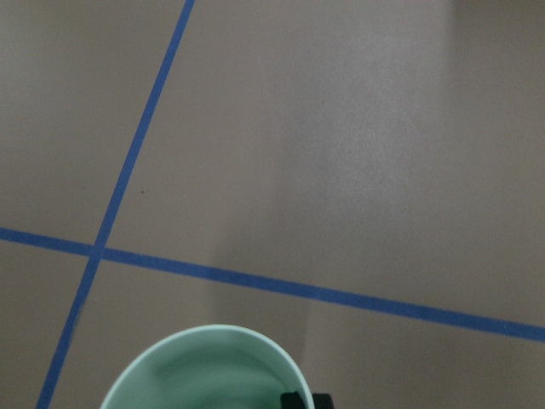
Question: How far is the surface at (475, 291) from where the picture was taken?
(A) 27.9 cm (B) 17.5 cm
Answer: A

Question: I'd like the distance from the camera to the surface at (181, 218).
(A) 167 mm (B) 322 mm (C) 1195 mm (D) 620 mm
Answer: B

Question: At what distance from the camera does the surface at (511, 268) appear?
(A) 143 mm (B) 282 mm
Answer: B

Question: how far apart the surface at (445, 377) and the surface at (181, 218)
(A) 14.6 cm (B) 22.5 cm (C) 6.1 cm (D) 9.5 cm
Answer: B

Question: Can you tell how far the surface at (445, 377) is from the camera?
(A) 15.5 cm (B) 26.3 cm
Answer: B

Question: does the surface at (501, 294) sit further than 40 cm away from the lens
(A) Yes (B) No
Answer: B

